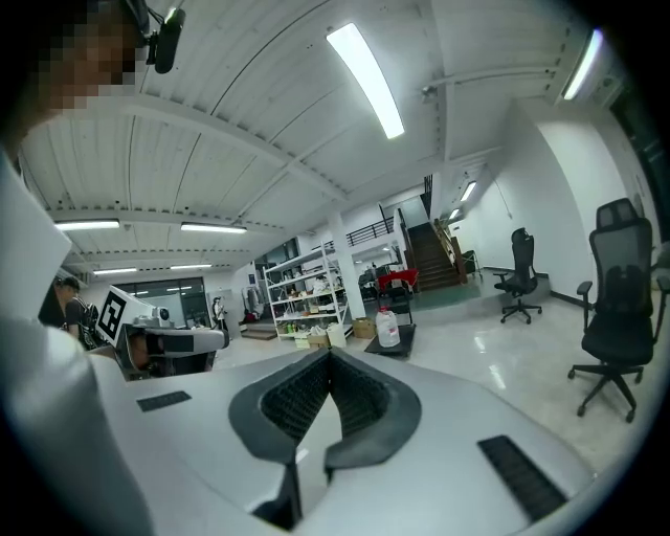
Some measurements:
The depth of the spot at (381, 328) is 1.91 m.
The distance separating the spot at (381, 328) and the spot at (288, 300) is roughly 2.22 m.
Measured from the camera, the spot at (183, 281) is 4.51 m away.
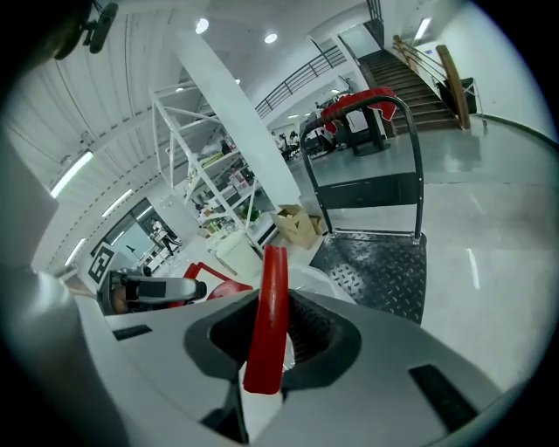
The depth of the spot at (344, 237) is 0.75 m.
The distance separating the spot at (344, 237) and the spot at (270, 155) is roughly 0.92 m.
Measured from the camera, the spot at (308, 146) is 2.67 m away.
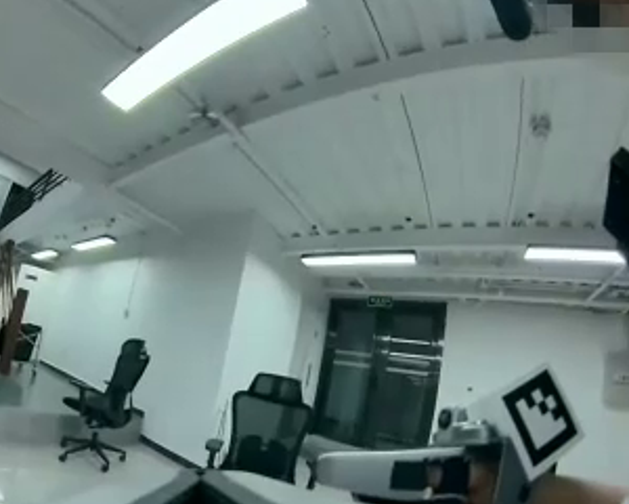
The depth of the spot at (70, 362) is 3.73 m.
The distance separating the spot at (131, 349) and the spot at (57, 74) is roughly 2.26 m.
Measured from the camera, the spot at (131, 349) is 2.27 m away.
